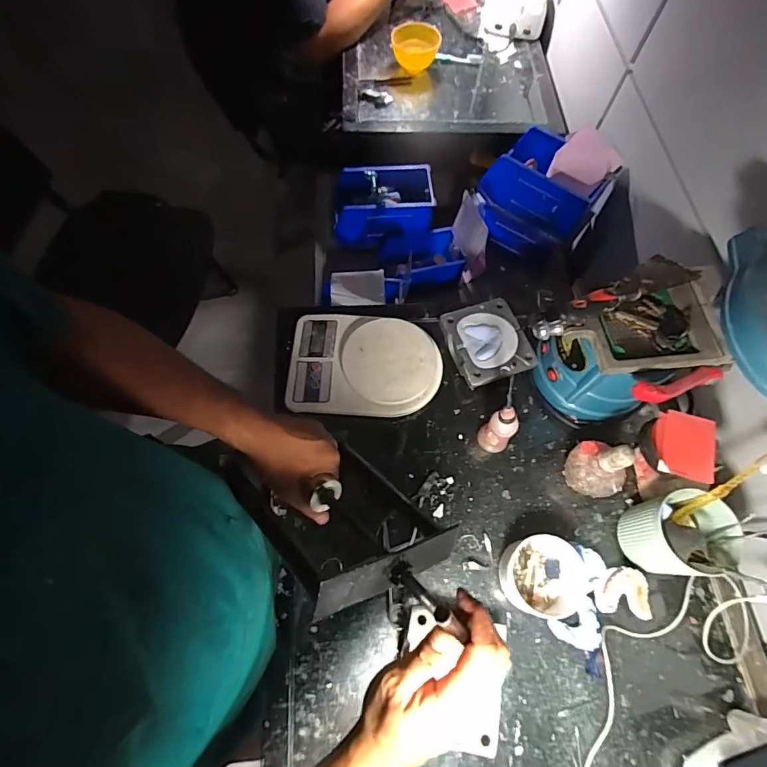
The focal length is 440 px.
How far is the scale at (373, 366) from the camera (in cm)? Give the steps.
Opposite edges: (290, 361), (443, 372)
Actual span ≈ 23.8 cm
Span in the image = √((443 - 290)² + (372 - 361)²) = 153 px
Depth = focal length · actual span / span in the image = 440 · 23.8 / 153 = 68.4 cm
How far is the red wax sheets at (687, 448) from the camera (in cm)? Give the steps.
Opposite edges: (683, 413), (683, 478)
Actual span ≈ 7.8 cm
Span in the image = 478 - 413 = 65 px
Depth = focal length · actual span / span in the image = 440 · 7.8 / 65 = 52.8 cm
